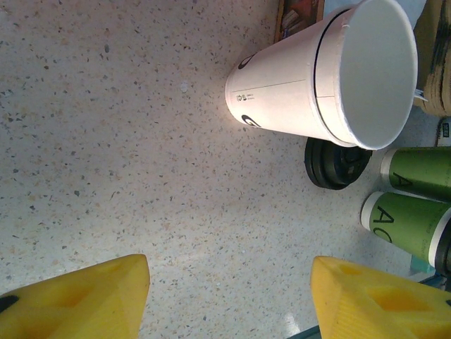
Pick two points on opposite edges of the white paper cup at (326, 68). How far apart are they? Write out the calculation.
Physical size ≈ 12.5 cm
Endpoints: (244, 59), (415, 78)
Size in the image = √((415 − 244)² + (78 − 59)²) = 172 px
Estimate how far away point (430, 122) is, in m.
0.50
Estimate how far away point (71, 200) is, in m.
0.20
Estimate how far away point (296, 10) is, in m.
0.25
